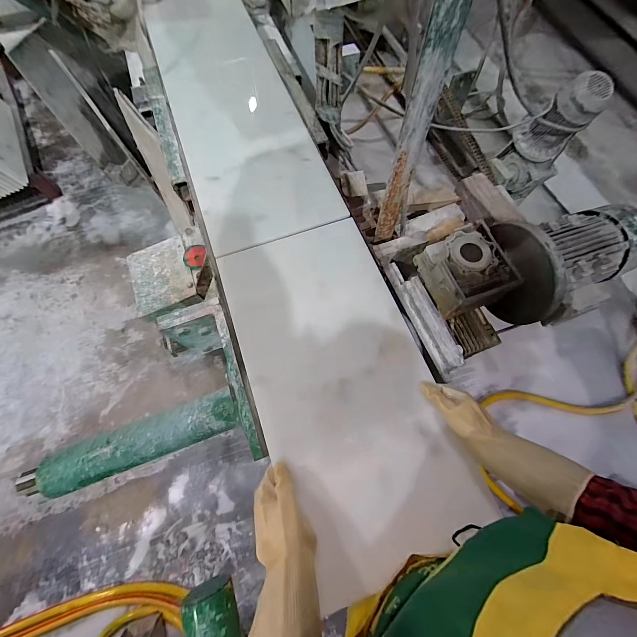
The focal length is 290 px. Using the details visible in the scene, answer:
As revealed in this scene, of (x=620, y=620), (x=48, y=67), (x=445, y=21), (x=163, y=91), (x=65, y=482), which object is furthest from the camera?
(x=48, y=67)

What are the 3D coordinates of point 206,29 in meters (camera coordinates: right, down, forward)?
(-0.342, -0.882, 0.892)

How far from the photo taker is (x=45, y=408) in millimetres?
1209

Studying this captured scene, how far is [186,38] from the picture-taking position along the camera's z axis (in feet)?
2.87

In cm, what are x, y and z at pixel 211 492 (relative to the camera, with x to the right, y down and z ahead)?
(-40.8, 66.5, 111.8)

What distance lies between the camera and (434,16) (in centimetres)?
32.4

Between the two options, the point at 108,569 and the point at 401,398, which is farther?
the point at 108,569

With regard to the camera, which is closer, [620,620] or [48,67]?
[620,620]

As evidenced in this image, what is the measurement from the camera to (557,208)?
1.58 m

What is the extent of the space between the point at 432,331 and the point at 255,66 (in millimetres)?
864

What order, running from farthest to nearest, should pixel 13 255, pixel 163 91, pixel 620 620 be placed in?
pixel 13 255 > pixel 163 91 > pixel 620 620

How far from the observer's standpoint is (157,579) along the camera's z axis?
1.02 m

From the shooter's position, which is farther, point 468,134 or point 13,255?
point 13,255

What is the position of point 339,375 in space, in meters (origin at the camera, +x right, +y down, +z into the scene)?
(0.038, 0.101, 0.520)

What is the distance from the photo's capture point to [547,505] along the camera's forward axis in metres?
0.35

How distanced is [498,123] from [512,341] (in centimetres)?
137.5

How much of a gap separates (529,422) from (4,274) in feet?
8.17

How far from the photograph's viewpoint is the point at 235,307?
56.4 centimetres

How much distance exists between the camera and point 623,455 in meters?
1.13

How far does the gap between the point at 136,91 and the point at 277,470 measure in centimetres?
109.0

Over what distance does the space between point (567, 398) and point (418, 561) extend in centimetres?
127.6

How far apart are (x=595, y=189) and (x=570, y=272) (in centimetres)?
179.1

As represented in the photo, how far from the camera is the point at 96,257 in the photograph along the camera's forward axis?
4.842ft
